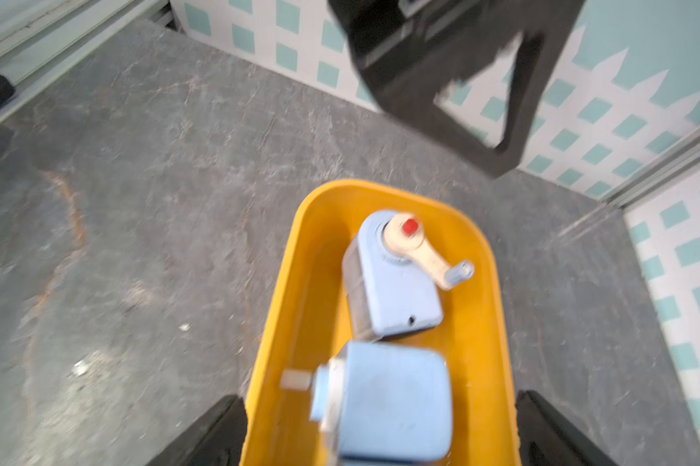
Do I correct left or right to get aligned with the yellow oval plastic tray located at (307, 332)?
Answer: left
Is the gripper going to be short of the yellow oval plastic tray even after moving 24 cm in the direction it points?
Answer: no
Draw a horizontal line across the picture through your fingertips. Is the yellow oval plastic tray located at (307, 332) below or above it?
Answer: above
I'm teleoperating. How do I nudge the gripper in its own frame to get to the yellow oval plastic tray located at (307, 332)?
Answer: left by 5.9 cm, down by 7.2 cm, forward by 12.0 cm
